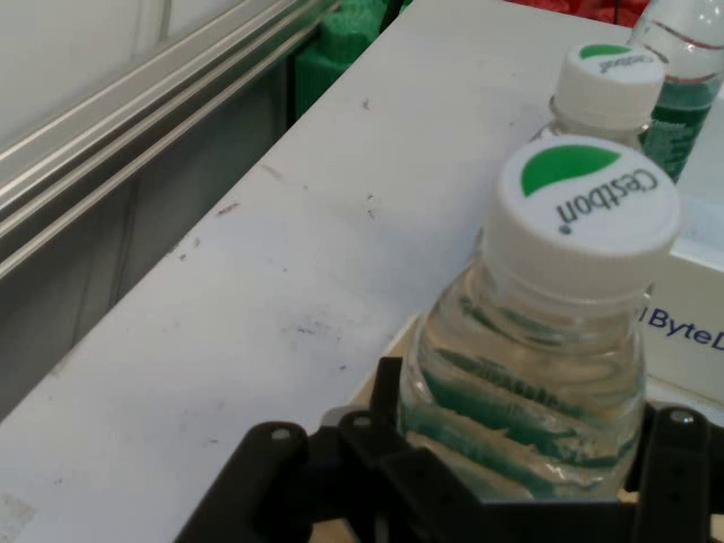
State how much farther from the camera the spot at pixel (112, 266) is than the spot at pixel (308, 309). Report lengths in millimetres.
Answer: From the viewpoint, the spot at pixel (112, 266) is farther than the spot at pixel (308, 309) by approximately 349 millimetres.
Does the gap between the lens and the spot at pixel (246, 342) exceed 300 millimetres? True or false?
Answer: True.
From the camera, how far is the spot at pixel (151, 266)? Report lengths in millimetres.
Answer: Relative to the camera, the spot at pixel (151, 266) sits at a depth of 823 millimetres.
